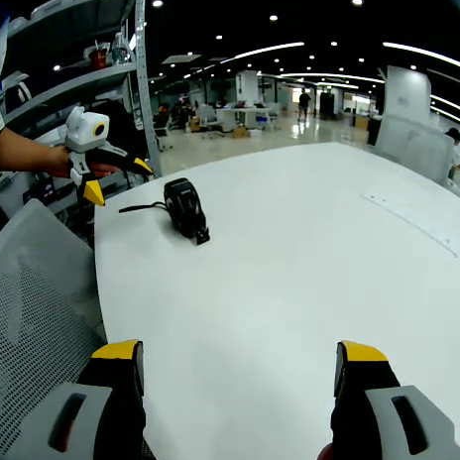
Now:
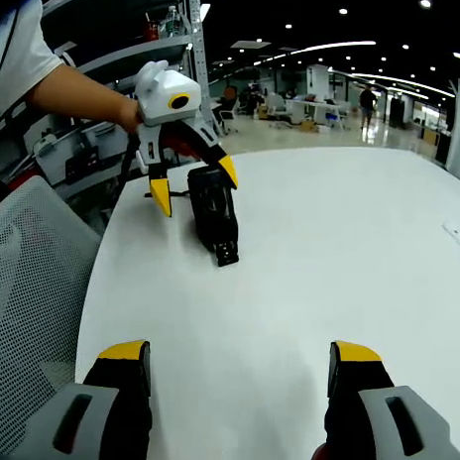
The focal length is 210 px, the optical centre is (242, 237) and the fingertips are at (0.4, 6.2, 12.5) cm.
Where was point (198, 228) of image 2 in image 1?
[178, 223]
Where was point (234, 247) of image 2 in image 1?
[206, 230]
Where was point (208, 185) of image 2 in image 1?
[183, 191]
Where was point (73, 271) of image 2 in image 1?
[77, 280]
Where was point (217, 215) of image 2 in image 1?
[192, 211]
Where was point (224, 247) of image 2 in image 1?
[198, 232]
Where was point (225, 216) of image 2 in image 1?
[196, 212]
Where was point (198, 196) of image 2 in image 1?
[178, 198]
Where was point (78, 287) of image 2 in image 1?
[84, 293]
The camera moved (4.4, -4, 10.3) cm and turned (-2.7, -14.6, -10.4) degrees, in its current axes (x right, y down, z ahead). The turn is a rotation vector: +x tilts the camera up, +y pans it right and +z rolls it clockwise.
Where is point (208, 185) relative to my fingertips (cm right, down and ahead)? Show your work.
Same point in image 1: (183, 191)
Lens distortion: small
Corrected for the turn = (183, 191) rotated by (2.7, 14.6, 10.4) degrees = (247, 177)
Shift in x = 247 - 208 = 39 px
Pixels from centre = 247 - 242 = 5 px
Depth = (focal length * move right - pixels from centre * move ahead) / shift = (210 * 4.4 - 5 * 10.3) / 39 = (924 - 51.5) / 39 = 872.5 / 39 = 22.4 cm
Right of the camera ≈ -3.7 cm
Down from the camera ≈ -5.7 cm
Offset = (right, down, depth) - fingertips = (-3.7, -5.7, 22.4) - (0.4, 6.2, 12.5) = (-4.1, -11.9, 9.9) cm
Is that point where the fingertips would close? no
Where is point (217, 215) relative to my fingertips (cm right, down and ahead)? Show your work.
Same point in image 1: (192, 211)
Lens distortion: small
Corrected for the turn = (192, 211) rotated by (2.7, 14.6, 10.4) degrees = (252, 198)
Shift in x = 252 - 217 = 35 px
Pixels from centre = 252 - 242 = 10 px
Depth = (focal length * move right - pixels from centre * move ahead) / shift = (210 * 4.4 - 10 * 10.3) / 35 = (924 - 103) / 35 = 821 / 35 = 23.5 cm
Right of the camera = (x - centre x) * depth / focal length = (217 - 242) * 23.5 / 210 = -2.8 cm
Down from the camera = (y - centre y) * depth / focal length = (215 - 237) * 23.5 / 210 = -2.5 cm
Offset = (right, down, depth) - fingertips = (-2.8, -2.5, 23.5) - (0.4, 6.2, 12.5) = (-3.2, -8.7, 11.0) cm
Is that point where the fingertips would close? no
